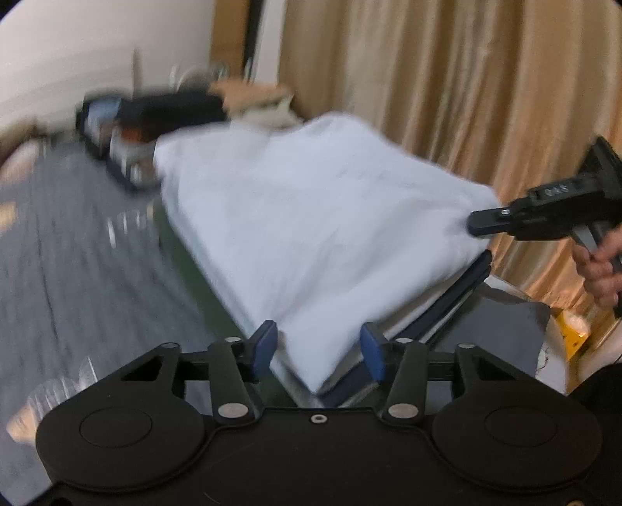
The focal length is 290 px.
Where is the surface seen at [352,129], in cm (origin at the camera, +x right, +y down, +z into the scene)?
(4.0, -15.0, 32.2)

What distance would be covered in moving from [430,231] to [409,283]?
58mm

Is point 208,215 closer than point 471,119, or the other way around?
point 208,215

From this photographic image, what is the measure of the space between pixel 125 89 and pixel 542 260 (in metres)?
2.078

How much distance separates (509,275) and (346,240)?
3.068 feet

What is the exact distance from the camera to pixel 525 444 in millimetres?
39

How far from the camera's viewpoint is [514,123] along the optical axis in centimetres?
66.6

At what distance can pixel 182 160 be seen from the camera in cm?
24.8

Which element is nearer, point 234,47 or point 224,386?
point 224,386

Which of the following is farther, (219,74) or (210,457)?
(219,74)

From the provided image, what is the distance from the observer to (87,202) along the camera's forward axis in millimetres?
440

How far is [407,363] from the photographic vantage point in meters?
0.083

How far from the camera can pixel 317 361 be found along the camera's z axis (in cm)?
15.8

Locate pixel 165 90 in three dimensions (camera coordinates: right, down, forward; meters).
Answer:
(-0.347, -0.372, 0.510)

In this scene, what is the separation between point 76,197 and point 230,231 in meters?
0.539

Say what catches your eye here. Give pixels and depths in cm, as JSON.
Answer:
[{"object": "grey bedspread", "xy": [78, 253], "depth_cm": 31.3}, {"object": "beige curtain", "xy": [446, 78], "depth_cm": 78.1}]

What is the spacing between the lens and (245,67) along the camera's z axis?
4.547 feet

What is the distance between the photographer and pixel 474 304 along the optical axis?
12.65 inches
